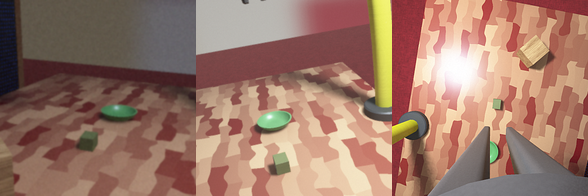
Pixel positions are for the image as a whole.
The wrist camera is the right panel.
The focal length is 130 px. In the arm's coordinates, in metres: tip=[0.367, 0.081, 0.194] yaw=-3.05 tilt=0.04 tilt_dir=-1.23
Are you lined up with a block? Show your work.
Block: at (496, 103)
Spot straight below the gripper: (493, 106)
Error right in the picture ≈ 0.009 m
Error up in the picture ≈ 0.007 m
Picture right, in the arm's axes = (cos(yaw), sin(yaw)) = (cos(-3.05), sin(-3.05)) = (-0.996, -0.091)
Picture up, in the arm's axes = (-sin(yaw), cos(yaw)) = (0.091, -0.996)
Move = error right × picture right + error up × picture up = 0.009 × (-0.996, -0.091) + 0.007 × (0.091, -0.996) = (-0.008, -0.008) m
Goal = tip + move = (0.367, 0.081) + (-0.008, -0.008) = (0.359, 0.073) m
Distance to move = √((-0.008)² + (-0.008)²) = 0.011 m
Lined up (within 0.02 m)? 0.011 < 0.02, so yes
